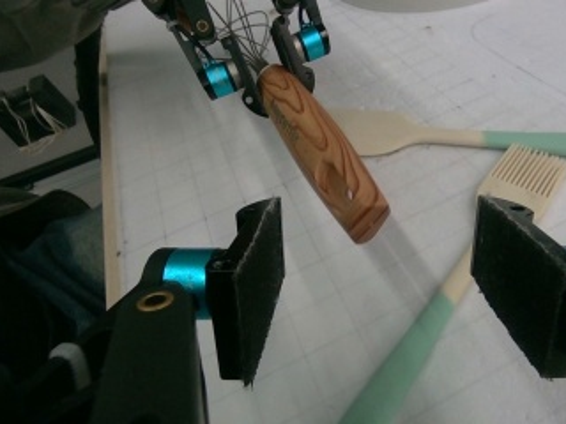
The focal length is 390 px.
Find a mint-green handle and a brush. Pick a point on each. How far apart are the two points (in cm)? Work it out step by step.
Mint-green handle: at (377, 403), depth ≈ 13.7 cm
Brush: at (522, 181), depth ≈ 18.5 cm
Gap in the image plane ≈ 11.2 cm
Depth gap = 18.5 − 13.7 = 4.8 cm
Distance = √(gap in the image plane² + depth gap²) = √(11.2² + 4.8²) = 12.2 cm
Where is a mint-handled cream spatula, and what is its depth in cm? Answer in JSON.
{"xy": [382, 131], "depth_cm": 23.3}
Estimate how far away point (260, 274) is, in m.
0.086
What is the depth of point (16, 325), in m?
0.261
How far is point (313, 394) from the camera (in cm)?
14.7
